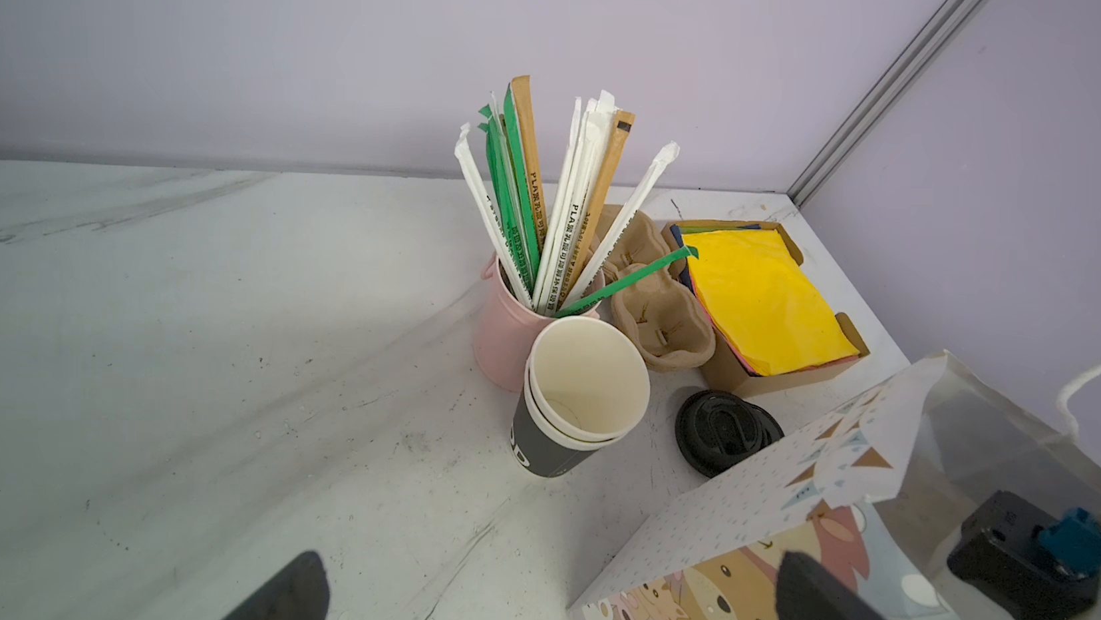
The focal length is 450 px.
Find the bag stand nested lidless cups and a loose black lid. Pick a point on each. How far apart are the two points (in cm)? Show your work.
Bag stand nested lidless cups: at (580, 393), depth ~ 38.0 cm
Loose black lid: at (726, 431), depth ~ 44.5 cm
Gap across the image ~ 15.5 cm
Depth gap = 44.5 - 38.0 = 6.5 cm
Straight-line distance = sqrt(gap across the image**2 + depth gap**2) = sqrt(15.5**2 + 6.5**2) = 16.8 cm
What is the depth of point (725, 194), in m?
0.751
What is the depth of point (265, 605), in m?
0.075
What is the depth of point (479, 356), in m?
0.423
